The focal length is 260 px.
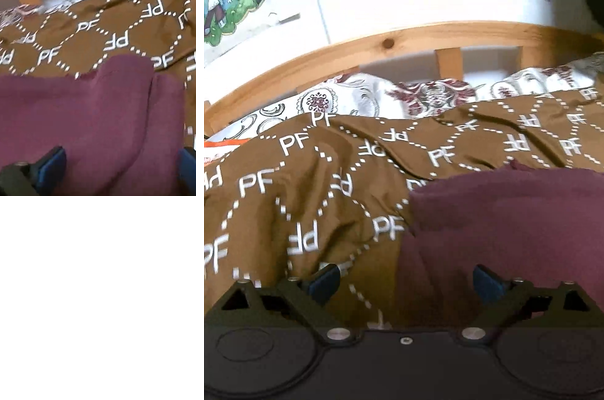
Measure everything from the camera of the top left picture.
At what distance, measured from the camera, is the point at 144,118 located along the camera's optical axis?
20.5 centimetres

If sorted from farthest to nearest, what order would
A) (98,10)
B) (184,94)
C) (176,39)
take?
1. (98,10)
2. (176,39)
3. (184,94)

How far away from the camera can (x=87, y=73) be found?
0.31 metres

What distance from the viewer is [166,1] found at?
328mm

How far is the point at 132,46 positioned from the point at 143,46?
0.01 m

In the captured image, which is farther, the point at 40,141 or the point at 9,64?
the point at 9,64

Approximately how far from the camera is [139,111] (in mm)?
210

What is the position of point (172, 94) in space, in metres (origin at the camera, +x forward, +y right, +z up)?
(0.226, 0.067, 0.003)

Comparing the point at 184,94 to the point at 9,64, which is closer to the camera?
the point at 184,94

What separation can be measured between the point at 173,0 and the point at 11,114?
0.829 ft

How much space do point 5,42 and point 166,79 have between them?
297 mm

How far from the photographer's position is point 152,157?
0.18m

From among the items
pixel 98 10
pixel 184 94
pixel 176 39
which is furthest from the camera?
pixel 98 10

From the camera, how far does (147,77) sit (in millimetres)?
244

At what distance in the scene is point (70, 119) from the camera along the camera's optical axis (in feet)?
0.85

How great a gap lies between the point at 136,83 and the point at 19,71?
196 mm

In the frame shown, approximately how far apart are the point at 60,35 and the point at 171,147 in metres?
0.26

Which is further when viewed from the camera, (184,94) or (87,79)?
(87,79)

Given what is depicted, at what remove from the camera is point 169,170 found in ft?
0.55

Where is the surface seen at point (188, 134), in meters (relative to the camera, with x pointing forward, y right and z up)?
(0.207, 0.076, -0.031)

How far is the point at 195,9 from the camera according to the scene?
10.70 inches

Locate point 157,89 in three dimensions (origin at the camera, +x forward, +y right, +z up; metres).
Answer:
(0.236, 0.055, 0.008)

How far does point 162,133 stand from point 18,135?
148 millimetres
